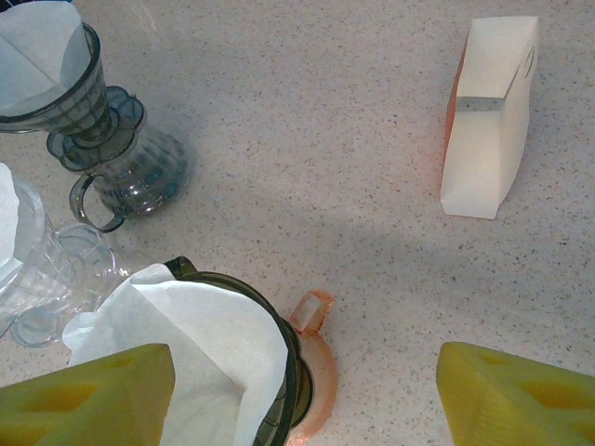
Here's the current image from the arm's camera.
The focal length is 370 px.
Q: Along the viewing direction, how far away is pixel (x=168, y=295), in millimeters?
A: Roughly 176 mm.
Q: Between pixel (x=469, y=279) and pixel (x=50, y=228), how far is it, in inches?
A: My estimate is 12.8 in.
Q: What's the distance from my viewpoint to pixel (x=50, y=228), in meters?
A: The depth is 0.223 m.
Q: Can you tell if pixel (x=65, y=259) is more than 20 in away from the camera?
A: no
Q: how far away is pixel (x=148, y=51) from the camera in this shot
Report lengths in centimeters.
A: About 53.2 cm from the camera.
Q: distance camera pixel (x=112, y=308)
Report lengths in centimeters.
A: About 17.5 cm from the camera.
